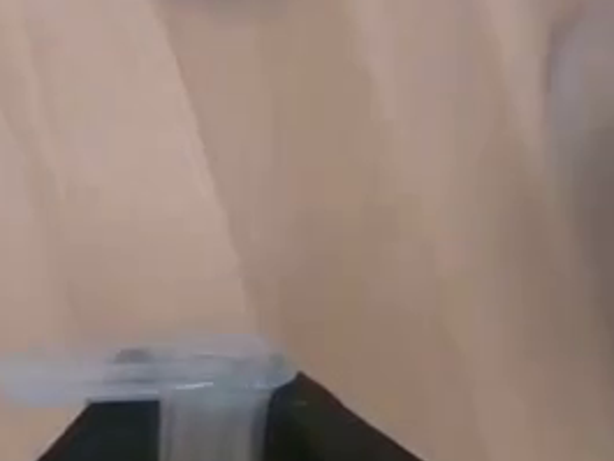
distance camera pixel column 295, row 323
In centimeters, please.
20.8 centimeters

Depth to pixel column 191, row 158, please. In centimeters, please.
20.4 centimeters

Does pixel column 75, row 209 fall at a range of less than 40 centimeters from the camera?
yes

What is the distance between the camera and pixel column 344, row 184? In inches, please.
8.4 inches

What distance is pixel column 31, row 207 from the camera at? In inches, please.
7.6 inches

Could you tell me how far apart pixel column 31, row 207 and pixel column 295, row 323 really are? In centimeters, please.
7.8 centimeters

